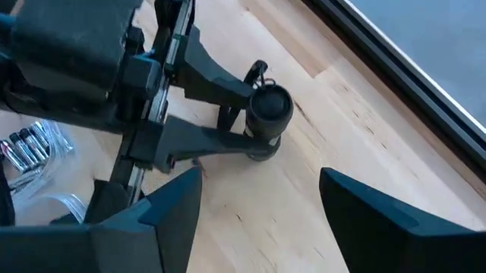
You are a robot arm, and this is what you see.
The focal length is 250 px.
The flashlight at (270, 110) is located 0.046 metres from the end effector's fingertips.
